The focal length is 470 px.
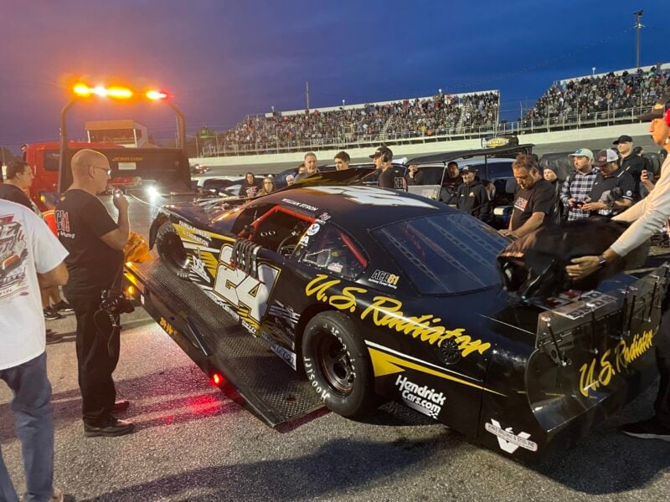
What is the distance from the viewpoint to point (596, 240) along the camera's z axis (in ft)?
7.57

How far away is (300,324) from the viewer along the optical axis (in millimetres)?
3102

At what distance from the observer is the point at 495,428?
2.12 metres

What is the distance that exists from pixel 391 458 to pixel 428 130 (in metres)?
32.4

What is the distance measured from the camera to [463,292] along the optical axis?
2.64m

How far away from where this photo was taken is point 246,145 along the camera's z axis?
43.2m

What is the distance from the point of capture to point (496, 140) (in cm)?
1203

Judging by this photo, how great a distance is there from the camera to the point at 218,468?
2.51 metres

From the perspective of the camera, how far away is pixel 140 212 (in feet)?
20.8

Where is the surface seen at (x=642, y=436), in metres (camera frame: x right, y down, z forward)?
(1.71, 1.03, 2.61)

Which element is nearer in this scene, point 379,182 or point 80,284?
point 80,284

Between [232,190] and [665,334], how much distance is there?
1267 centimetres

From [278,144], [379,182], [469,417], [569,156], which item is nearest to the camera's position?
[469,417]

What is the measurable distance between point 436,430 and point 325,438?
0.66m

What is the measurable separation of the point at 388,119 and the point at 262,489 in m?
38.9

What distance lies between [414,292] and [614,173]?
441cm

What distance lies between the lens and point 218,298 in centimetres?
407

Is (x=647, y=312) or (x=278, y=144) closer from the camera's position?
(x=647, y=312)

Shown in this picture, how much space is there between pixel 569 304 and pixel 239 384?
1977 millimetres

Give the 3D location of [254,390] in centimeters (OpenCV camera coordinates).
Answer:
(-52, 89, 299)

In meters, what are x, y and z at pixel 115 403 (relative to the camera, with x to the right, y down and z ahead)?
(-1.47, 1.03, 3.16)

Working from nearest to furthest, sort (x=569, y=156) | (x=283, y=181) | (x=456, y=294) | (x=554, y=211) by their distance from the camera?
(x=456, y=294) → (x=554, y=211) → (x=569, y=156) → (x=283, y=181)
